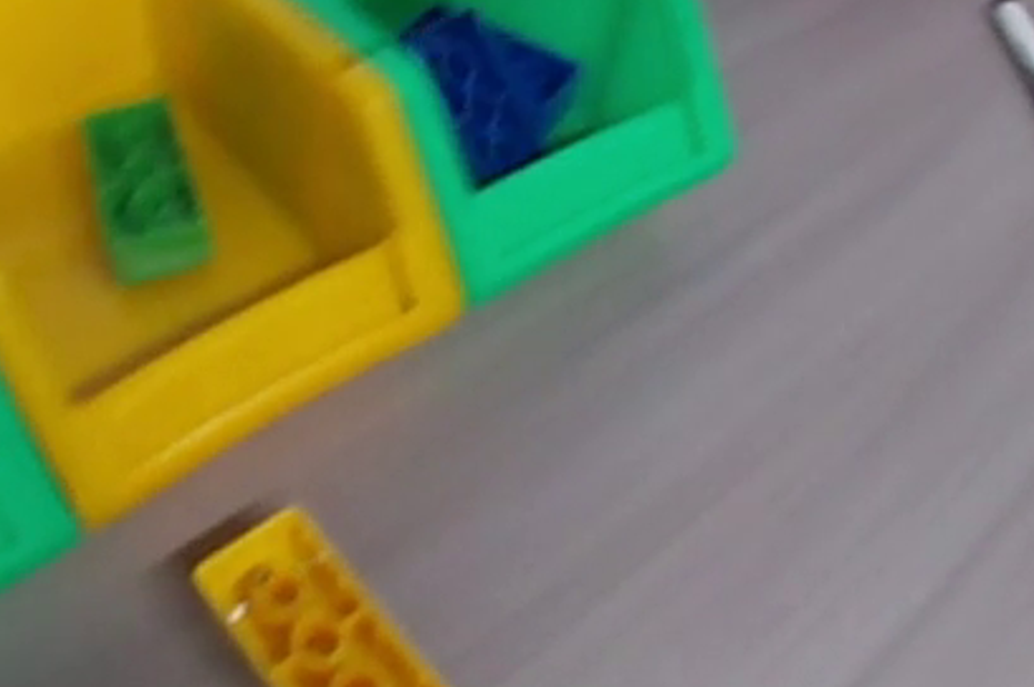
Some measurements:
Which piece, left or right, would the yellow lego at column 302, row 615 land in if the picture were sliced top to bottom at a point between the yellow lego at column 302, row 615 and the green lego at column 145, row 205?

right

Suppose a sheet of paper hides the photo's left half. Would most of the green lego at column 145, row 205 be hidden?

yes

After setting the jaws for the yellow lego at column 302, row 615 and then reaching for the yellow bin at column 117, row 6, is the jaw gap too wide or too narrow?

too narrow

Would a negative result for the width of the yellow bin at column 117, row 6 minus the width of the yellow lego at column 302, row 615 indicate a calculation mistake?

yes

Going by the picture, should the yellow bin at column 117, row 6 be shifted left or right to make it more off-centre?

left

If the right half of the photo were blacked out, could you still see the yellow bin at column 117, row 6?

yes

